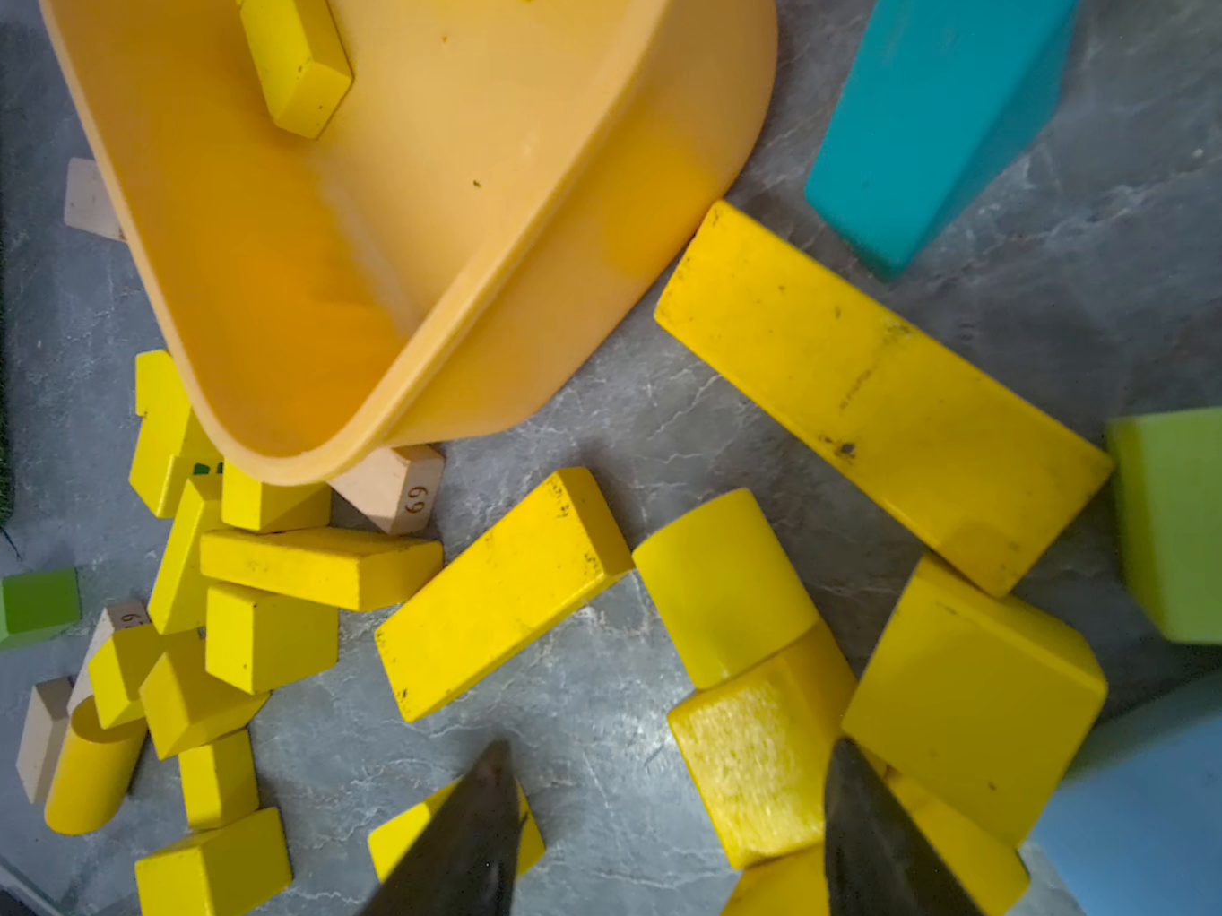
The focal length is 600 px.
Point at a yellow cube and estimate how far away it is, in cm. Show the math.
Position in the image: (555, 553)
Edges: (465, 551), (531, 642)
Apparent span = sqrt((531 - 465)**2 + (642 - 551)**2) = 112 px
Actual span ~ 3.1 cm
Distance = focal length * actual span / apparent span = 600 * 3.1 / 112 = 16.6 cm
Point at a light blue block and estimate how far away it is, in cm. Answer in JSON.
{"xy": [949, 98], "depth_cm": 10.2}
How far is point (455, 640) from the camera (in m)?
0.173
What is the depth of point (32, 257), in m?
0.375
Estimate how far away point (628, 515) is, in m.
0.162
